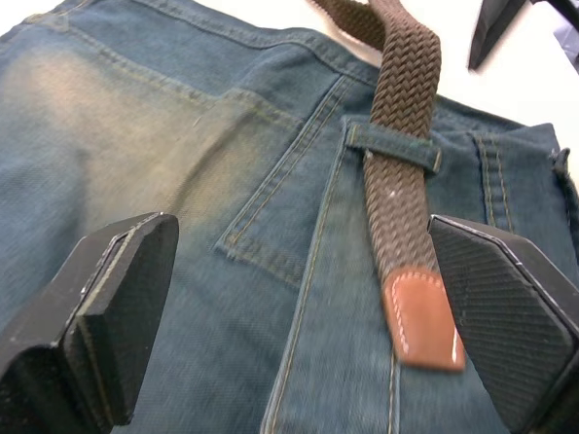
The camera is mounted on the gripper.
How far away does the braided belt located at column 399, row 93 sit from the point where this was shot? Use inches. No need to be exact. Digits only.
8
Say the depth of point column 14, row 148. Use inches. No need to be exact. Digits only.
7
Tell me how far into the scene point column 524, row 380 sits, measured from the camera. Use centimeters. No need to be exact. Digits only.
7
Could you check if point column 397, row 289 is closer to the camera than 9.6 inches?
Yes
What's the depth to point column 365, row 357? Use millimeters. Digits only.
139
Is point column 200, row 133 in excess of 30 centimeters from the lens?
No
